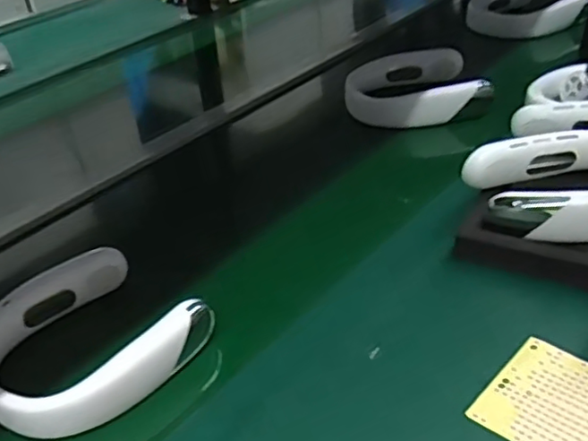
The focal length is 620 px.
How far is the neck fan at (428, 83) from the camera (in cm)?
96.4
